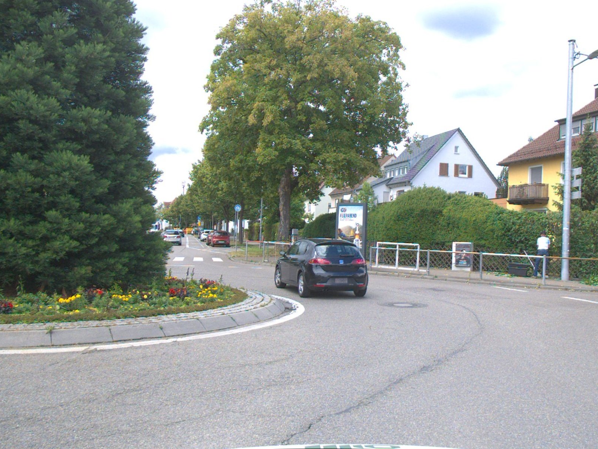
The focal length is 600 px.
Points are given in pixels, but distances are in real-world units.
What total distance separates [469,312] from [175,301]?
6049 millimetres

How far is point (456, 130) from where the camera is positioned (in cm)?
6290

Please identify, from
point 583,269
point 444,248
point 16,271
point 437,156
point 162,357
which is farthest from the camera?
point 437,156

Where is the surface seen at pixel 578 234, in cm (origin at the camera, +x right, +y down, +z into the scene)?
(1054, 35, 2238)

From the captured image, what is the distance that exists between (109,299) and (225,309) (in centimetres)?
205

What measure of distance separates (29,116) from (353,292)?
7.94 m

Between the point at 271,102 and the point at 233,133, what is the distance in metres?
3.25

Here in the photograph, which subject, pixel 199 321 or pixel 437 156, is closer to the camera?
pixel 199 321

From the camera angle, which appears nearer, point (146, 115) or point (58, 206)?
point (58, 206)

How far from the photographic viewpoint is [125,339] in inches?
334

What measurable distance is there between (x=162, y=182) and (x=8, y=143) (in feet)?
10.5

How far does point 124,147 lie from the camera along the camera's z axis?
474 inches

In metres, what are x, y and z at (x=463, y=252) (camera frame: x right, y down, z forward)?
(6.75, 1.10, 24.58)

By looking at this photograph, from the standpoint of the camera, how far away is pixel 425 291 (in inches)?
675

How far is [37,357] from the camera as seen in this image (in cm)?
741

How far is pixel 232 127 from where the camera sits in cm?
3327

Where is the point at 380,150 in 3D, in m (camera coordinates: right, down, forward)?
(5.25, -4.54, 38.80)

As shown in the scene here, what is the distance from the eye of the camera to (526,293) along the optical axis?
17787 mm

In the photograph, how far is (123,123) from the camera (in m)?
12.3

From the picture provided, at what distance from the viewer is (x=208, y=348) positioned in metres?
8.07

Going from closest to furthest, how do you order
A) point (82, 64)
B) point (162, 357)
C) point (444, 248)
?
point (162, 357), point (82, 64), point (444, 248)

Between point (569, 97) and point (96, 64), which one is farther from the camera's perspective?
point (569, 97)

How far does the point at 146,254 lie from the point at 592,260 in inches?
670
